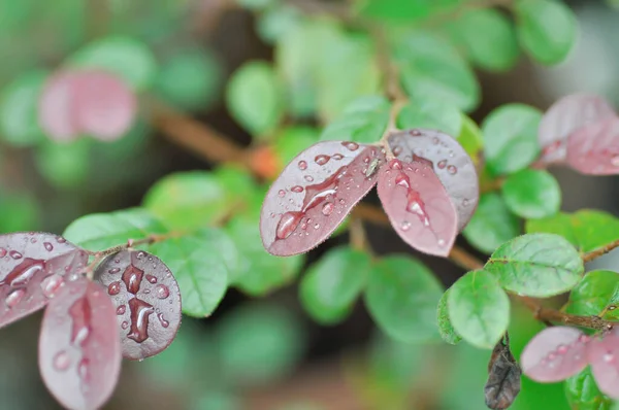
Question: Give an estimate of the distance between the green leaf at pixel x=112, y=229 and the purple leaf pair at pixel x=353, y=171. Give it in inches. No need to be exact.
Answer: 3

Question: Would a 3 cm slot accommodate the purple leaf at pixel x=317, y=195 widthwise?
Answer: yes

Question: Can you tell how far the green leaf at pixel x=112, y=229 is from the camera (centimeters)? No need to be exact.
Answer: 25

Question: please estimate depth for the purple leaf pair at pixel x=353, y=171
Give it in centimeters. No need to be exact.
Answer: 22

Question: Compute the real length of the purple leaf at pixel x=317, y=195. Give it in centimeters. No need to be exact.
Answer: 3

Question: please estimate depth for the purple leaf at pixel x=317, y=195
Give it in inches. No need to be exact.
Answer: 9

